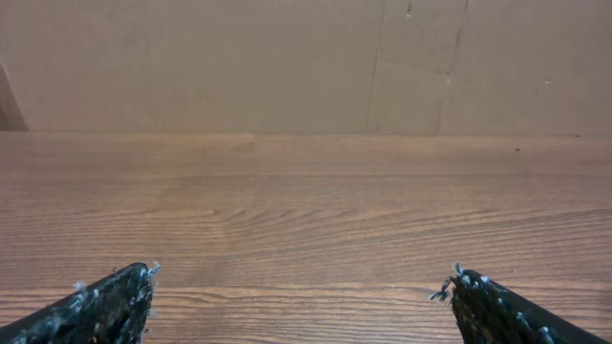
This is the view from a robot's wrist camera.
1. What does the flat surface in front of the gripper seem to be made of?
Wood or wood-look laminate
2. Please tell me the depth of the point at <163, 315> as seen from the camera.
269 millimetres
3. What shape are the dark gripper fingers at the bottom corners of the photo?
They are narrow and taper toward their tips, which have frayed, pale bits sticking out.
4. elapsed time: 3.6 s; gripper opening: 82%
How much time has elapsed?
3.6 s
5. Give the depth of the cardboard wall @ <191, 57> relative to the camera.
550 millimetres
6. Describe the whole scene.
A brown surface with a streaky grain stretches out toward a plain, tan upright panel at the back. Two dark gripper fingers with ragged tips reach in from the lower corners. Nothing is held between them, and the middle of the surface is empty.
